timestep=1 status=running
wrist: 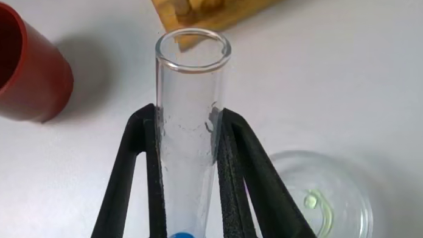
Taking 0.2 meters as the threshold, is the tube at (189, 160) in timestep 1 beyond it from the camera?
nope
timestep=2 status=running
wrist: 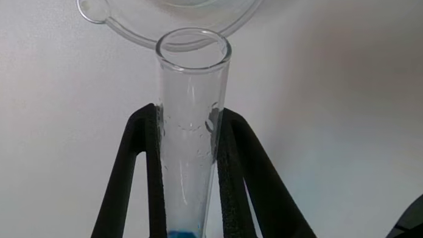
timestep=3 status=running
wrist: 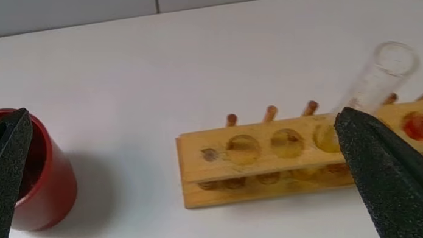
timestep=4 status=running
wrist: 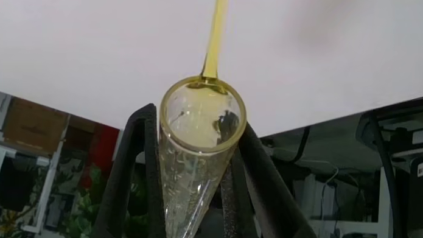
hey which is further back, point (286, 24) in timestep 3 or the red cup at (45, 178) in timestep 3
Point (286, 24) in timestep 3 is the more distant one.
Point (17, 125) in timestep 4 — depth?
About 2.217 meters from the camera.
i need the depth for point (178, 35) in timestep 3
About 0.429 meters from the camera.
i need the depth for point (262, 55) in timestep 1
Roughly 0.342 meters from the viewpoint.
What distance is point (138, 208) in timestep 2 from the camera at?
The depth is 0.259 meters.
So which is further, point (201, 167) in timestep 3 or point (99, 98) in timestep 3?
The more distant is point (99, 98) in timestep 3.
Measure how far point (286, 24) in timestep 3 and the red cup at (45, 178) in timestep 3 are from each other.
Straight line: 0.298 meters.
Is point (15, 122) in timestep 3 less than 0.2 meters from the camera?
yep
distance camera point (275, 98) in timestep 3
Point (275, 98) in timestep 3 sits about 0.397 meters away.
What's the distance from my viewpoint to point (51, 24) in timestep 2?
Roughly 0.217 meters from the viewpoint.
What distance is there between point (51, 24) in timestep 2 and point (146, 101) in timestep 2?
It's about 0.070 meters.
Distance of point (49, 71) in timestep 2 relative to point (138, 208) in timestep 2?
roughly 0.106 meters
